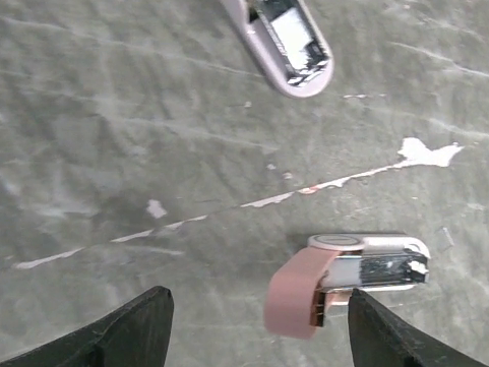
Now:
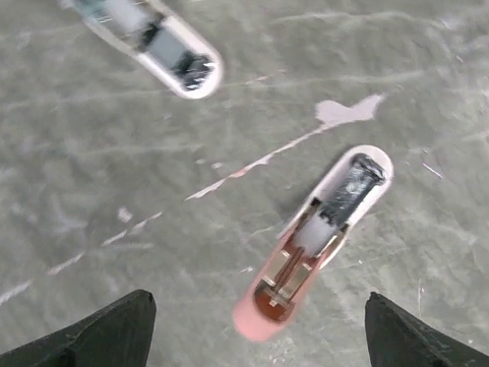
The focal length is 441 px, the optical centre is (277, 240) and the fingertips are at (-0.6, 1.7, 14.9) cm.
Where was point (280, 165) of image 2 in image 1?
[353, 191]
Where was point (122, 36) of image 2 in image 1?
out of view
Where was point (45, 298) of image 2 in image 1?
out of view
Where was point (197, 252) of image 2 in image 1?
[237, 270]
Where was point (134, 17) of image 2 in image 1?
out of view
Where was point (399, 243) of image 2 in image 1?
[437, 290]
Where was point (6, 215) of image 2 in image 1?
out of view
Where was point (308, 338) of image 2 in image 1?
out of view
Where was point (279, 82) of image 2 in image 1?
[376, 106]
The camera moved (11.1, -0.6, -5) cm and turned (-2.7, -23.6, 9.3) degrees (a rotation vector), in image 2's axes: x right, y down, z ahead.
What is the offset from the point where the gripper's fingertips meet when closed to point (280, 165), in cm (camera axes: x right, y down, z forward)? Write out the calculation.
Same point in image 1: (353, 191)
Lens distortion: small
Corrected for the turn = (353, 191) rotated by (2.7, 23.6, -9.3) degrees = (555, 129)
Disparity in x = 555 − 280 = 275 px
Pixels from centre = 555 − 277 = 278 px
Depth = (focal length × move right − pixels from centre × move ahead) / disparity = (441 × 11.1 − 278 × (-5)) / 275 = (4895.1 − (-1390)) / 275 = 6285.1 / 275 = 22.9 cm
Right of the camera = (x − centre x) × depth / focal length = (280 − 277) × 22.9 / 441 = 0.2 cm
Down from the camera = (y − centre y) × depth / focal length = (165 − 240) × 22.9 / 441 = -3.9 cm
Offset = (right, down, depth) − fingertips = (0.2, -3.9, 22.9) − (-0.6, 1.7, 14.9) = (0.8, -5.6, 8.0) cm
Would the fingertips close on that exact spot? no
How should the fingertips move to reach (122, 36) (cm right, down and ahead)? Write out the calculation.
Same point in image 1: out of view, so can't triangulate
Depth ≈ 20.4 cm
Right of the camera ≈ -7.2 cm
Down from the camera ≈ -9.6 cm
Offset = (right, down, depth) − fingertips = (-7.2, -9.6, 20.4) − (-0.6, 1.7, 14.9) = (-6.6, -11.3, 5.5) cm
Would the fingertips close on that exact spot? no
